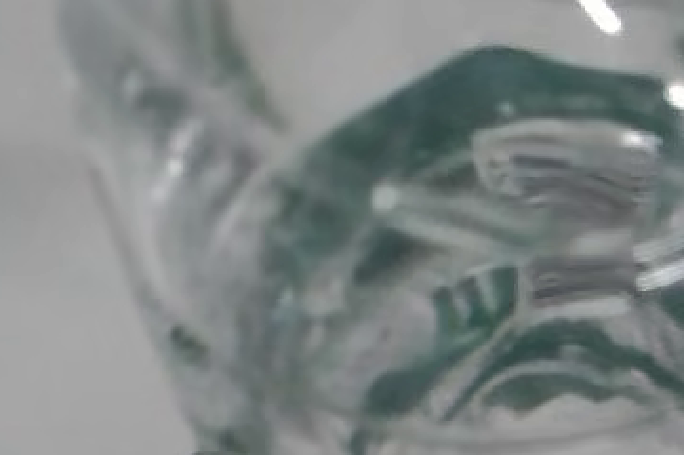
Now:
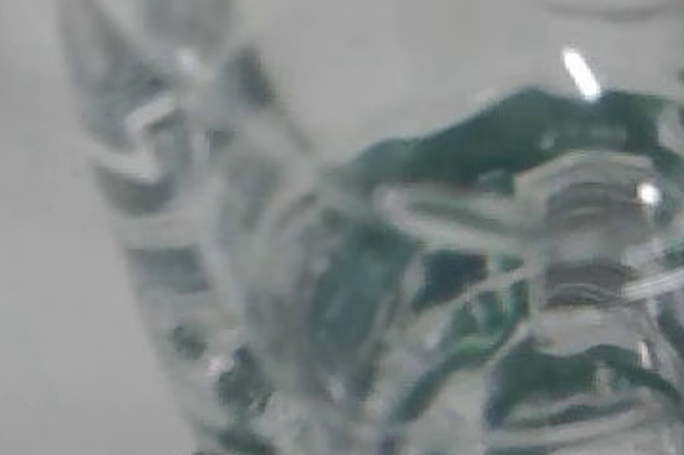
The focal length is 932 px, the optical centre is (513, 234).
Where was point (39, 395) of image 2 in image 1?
[161, 445]
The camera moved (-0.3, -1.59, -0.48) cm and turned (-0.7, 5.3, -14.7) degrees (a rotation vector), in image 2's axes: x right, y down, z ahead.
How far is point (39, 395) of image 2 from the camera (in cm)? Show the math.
Match in image 1: (161, 445)
Lens distortion: small
With the camera's turn undone = (161, 445) rotated by (0.7, -5.3, 14.7) degrees = (17, 331)
Shift in y = 331 − 395 = -64 px
Pixels from centre = 331 − 234 = 97 px
Depth = (focal length × move down − pixels from centre × move ahead) ÷ shift = (932 × (-1.59) − 97 × (-0.48)) ÷ (-64) = (-1481.88 − (-46.56)) ÷ (-64) = -1435.32 ÷ (-64) = 22.4 cm
